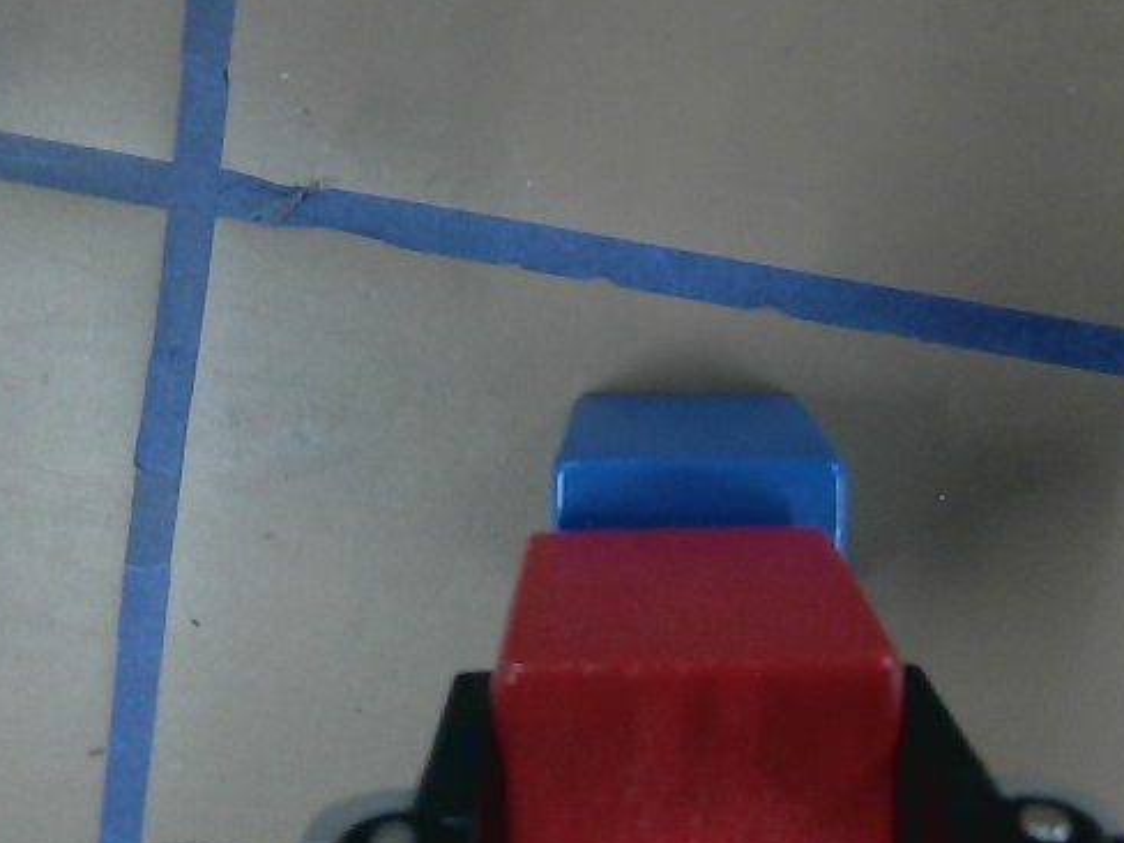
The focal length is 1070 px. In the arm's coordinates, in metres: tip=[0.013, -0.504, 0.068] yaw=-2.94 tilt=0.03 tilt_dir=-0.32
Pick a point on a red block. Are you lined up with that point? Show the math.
Red block: pixel (701, 680)
Where the gripper would land: (684, 726)
Offset right in the image: about 0.001 m
Offset up in the image: about 0.019 m
Image right, in the arm's axes = (cos(yaw), sin(yaw)) = (cos(-2.94), sin(-2.94)) = (-0.980, -0.200)
Image up, in the arm's axes = (-sin(yaw), cos(yaw)) = (0.200, -0.980)
Move = offset right * image right + offset up * image up = 0.001 * (-0.980, -0.200) + 0.019 * (0.200, -0.980) = (0.003, -0.019) m
New position = tip + move = (0.013, -0.504) + (0.003, -0.019) = (0.016, -0.523) m
Length of the move = sqrt(0.003^2 + (-0.019)^2) = 0.019 m
Lined up (within 0.02 m)? 0.019 < 0.02, so yes
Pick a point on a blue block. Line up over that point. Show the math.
Blue block: pixel (643, 461)
Where the gripper would land: (684, 726)
Offset right in the image: about -0.006 m
Offset up in the image: about 0.036 m
Image right, in the arm's axes = (cos(yaw), sin(yaw)) = (cos(-2.94), sin(-2.94)) = (-0.980, -0.200)
Image up, in the arm's axes = (-sin(yaw), cos(yaw)) = (0.200, -0.980)
Move = offset right * image right + offset up * image up = -0.006 * (-0.980, -0.200) + 0.036 * (0.200, -0.980) = (0.013, -0.034) m
New position = tip + move = (0.013, -0.504) + (0.013, -0.034) = (0.026, -0.538) m
Length of the move = sqrt(0.013^2 + (-0.034)^2) = 0.036 m
Lined up before moving (within 0.02 m)? 0.036 >= 0.02, so no
